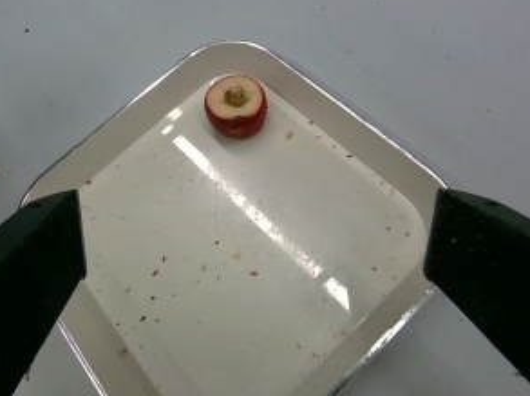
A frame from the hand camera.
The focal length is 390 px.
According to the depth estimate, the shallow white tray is 6 inches from the camera.
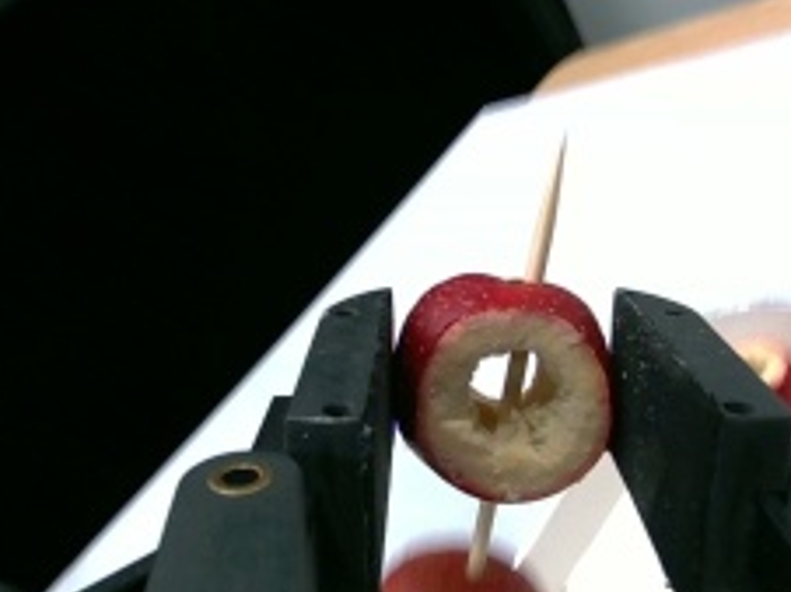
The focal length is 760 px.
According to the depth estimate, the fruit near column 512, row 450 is 3 inches from the camera.
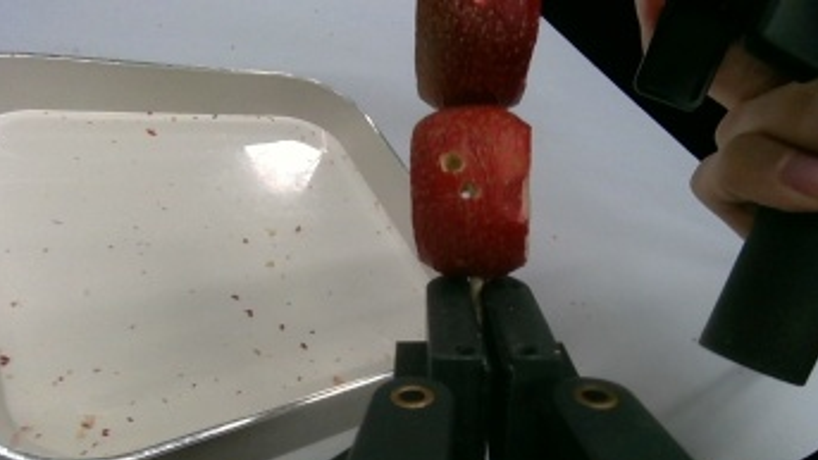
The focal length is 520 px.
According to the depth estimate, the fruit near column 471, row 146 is 3 inches from the camera.
